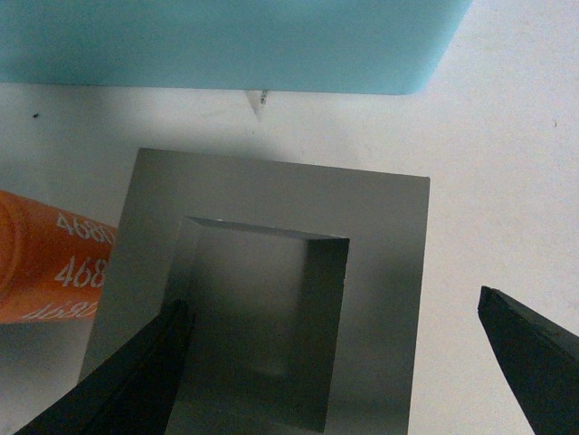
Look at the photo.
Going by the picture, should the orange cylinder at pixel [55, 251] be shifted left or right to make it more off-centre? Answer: left
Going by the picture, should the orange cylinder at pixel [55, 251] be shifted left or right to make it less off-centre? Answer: right
